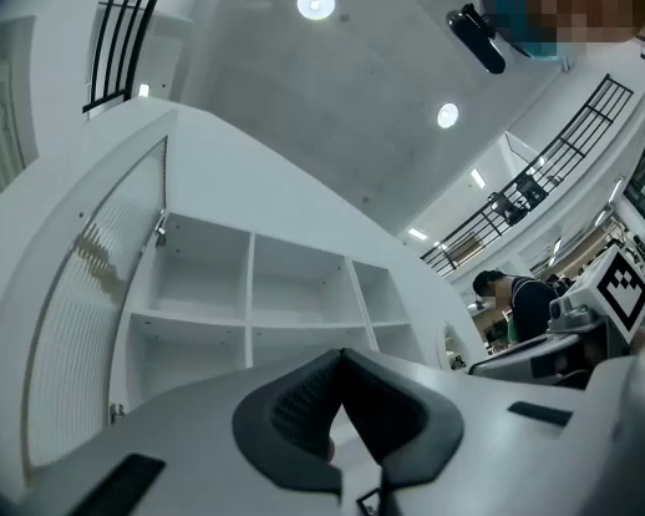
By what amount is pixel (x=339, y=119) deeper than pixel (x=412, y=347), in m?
approx. 2.96 meters
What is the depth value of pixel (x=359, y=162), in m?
approx. 4.63 meters
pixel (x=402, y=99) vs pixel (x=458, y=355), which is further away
pixel (x=402, y=99)
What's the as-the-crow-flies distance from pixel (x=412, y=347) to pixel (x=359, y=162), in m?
approx. 4.91 meters
